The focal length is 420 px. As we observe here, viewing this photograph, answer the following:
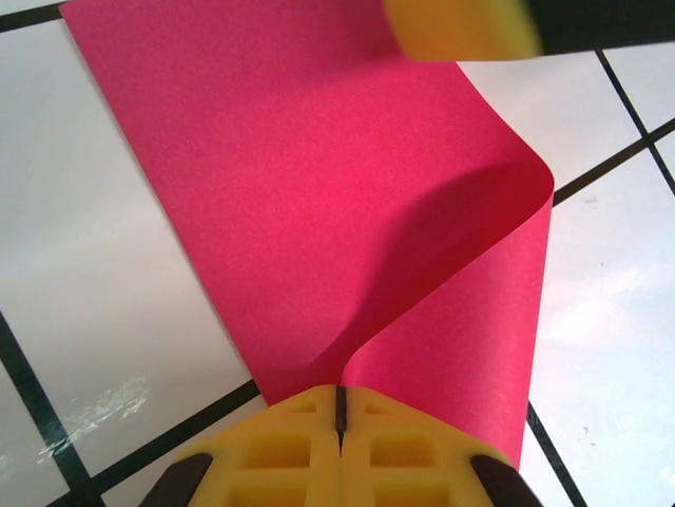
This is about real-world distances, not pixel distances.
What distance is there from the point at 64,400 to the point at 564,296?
0.134 metres

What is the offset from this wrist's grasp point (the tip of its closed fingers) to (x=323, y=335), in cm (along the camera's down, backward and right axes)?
(-1.5, -0.8, -0.4)

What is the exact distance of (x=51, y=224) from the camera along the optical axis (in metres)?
0.090

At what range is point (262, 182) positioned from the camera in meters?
0.105

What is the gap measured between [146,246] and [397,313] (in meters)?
0.062

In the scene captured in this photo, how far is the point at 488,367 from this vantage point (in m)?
0.102

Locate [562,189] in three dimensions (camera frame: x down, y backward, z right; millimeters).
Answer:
(-22, -135, 74)

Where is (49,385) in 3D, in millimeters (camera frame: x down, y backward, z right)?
(26, -85, -59)

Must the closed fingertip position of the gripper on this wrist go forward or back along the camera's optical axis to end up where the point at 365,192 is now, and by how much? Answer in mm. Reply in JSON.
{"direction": "forward", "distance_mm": 18}

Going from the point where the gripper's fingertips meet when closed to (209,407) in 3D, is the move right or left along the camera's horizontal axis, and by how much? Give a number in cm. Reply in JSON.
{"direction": "left", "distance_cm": 3.0}

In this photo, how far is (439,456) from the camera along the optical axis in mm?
65

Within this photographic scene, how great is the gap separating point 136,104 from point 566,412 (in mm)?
143

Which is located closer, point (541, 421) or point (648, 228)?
point (541, 421)

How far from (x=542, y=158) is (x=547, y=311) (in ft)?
0.160

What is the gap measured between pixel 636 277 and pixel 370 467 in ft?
0.409

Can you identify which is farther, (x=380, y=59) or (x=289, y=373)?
(x=380, y=59)

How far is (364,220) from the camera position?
110mm

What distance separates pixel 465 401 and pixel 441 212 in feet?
0.165

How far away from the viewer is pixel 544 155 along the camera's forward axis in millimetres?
135

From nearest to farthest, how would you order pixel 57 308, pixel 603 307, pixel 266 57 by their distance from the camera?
pixel 57 308 < pixel 266 57 < pixel 603 307

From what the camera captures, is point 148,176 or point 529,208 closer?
point 148,176

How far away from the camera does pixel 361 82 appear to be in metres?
0.118

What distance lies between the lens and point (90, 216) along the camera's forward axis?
0.303ft

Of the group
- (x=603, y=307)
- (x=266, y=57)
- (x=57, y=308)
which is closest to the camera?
(x=57, y=308)

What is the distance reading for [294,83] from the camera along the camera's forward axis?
0.112m

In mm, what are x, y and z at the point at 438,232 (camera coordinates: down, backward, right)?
(-6, -116, 28)

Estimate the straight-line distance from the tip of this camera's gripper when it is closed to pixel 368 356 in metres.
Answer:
0.014
